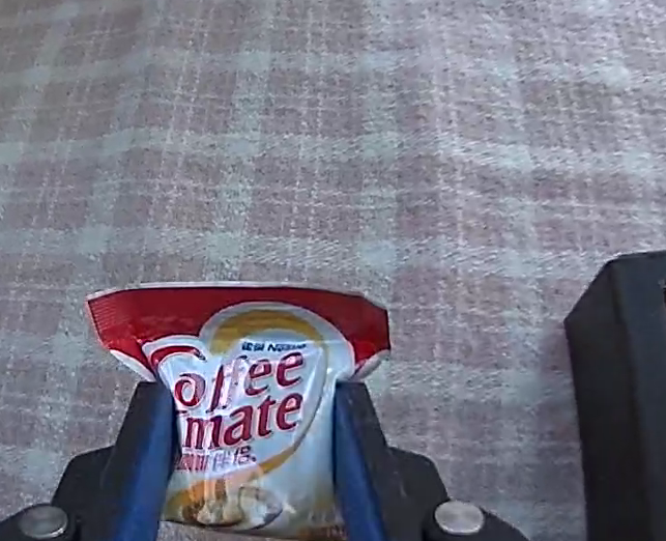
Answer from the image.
the spot at pixel (232, 382) or the spot at pixel (69, 193) in front	The spot at pixel (232, 382).
depth of the spot at pixel (652, 173)	9.2 inches.
distant one of the spot at pixel (316, 342), the spot at pixel (559, 415)	The spot at pixel (559, 415).
farther from camera (the spot at pixel (318, 248) vs the spot at pixel (345, 443))	The spot at pixel (318, 248).
the spot at pixel (652, 173) distance from the spot at pixel (318, 248)	5.4 inches.
dist the spot at pixel (232, 382) to the spot at pixel (316, 342)	0.7 inches.
